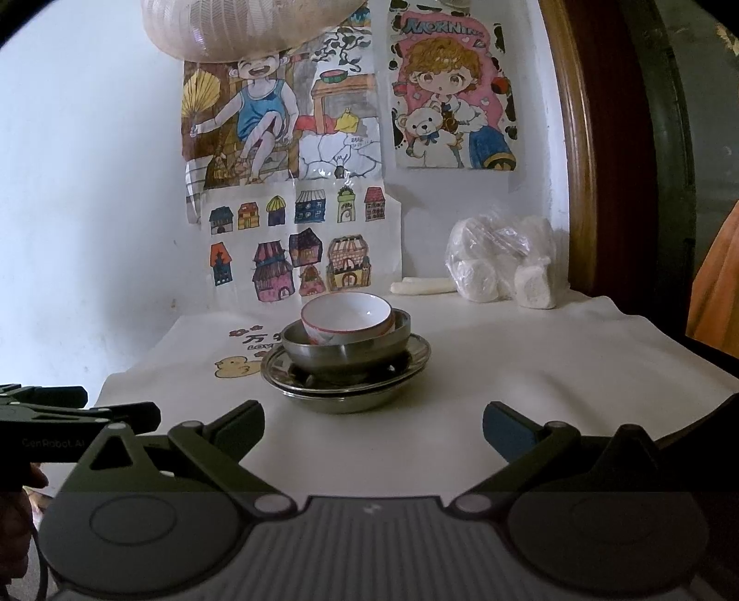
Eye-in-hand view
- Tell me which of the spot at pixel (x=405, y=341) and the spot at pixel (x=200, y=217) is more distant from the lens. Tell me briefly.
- Probably the spot at pixel (x=200, y=217).
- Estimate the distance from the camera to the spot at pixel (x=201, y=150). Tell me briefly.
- Close to 51.7 cm.
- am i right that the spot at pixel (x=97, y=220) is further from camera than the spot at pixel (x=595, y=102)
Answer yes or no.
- yes
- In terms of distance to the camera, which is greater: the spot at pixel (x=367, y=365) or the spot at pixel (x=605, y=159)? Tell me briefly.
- That would be the spot at pixel (x=605, y=159).
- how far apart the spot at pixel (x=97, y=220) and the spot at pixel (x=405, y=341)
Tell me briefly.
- Straight line: 67.9 cm.
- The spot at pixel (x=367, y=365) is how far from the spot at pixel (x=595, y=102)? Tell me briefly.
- Roughly 62.8 cm.
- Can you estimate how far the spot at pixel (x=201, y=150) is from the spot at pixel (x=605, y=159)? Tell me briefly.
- Around 74.8 cm, point to point.
